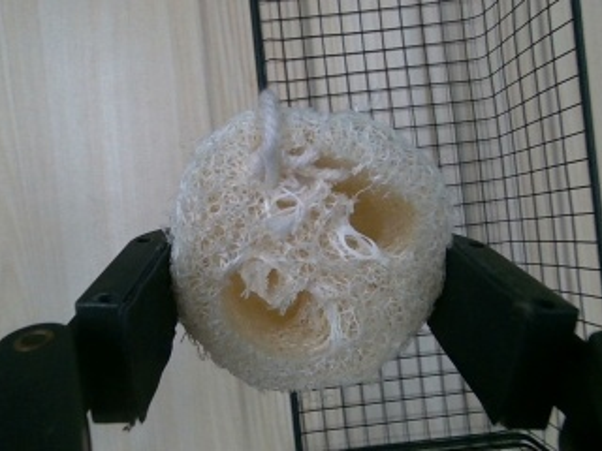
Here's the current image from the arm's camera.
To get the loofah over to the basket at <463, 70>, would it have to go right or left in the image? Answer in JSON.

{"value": "right"}

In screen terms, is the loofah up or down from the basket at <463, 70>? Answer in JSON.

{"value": "down"}

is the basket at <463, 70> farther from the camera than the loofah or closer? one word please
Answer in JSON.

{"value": "farther"}

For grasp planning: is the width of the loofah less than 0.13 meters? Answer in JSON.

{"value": true}

